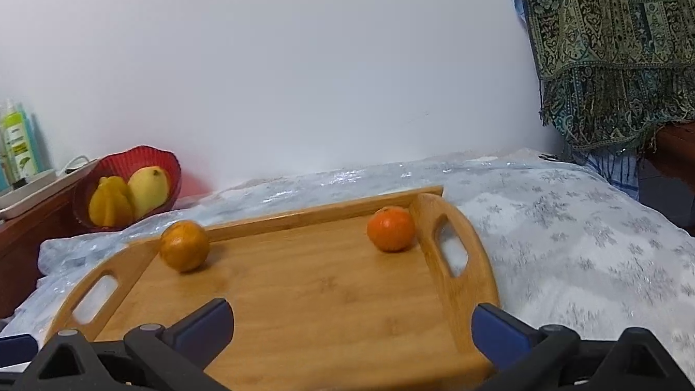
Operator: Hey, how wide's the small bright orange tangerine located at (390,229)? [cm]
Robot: 4.3 centimeters
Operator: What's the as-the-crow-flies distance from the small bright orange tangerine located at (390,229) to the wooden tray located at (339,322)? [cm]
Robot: 10.0 centimeters
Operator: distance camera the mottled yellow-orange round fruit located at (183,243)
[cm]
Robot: 35.2 centimeters
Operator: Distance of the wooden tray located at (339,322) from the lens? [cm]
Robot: 26.6 centimeters
